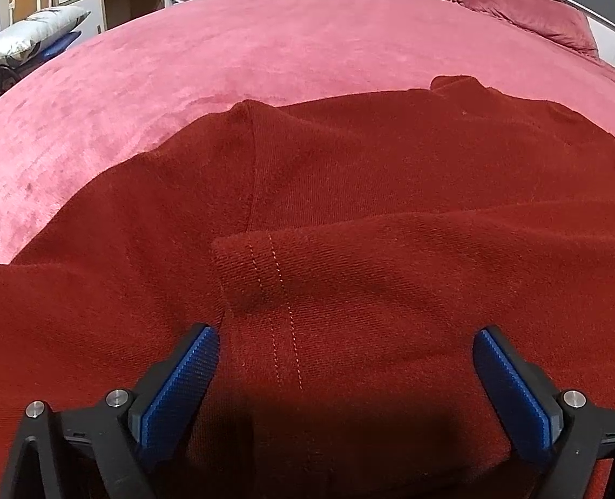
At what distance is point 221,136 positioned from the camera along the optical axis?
0.177 meters

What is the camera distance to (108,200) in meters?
0.150

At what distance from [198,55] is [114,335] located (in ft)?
1.263

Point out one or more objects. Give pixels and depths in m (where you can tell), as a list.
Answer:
- dark red knit sweater (400,205)
- pink velvety bedspread (292,32): 0.434 m

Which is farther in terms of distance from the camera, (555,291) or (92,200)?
(92,200)

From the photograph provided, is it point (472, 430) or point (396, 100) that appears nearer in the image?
point (472, 430)

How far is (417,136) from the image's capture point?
18.6 cm

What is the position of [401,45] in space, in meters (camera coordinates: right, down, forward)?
(0.135, -0.311, 0.424)

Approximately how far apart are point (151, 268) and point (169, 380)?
0.074m

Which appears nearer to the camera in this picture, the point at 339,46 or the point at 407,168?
the point at 407,168

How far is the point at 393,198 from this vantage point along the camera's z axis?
15.7 centimetres

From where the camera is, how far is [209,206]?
0.152 metres

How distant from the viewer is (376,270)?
0.121 meters

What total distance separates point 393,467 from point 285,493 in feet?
0.109

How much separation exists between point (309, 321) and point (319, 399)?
2.7 cm

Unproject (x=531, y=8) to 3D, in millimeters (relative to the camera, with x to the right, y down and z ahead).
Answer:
(918, -1035, 896)

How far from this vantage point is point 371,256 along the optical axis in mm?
122

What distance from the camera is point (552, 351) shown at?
103mm
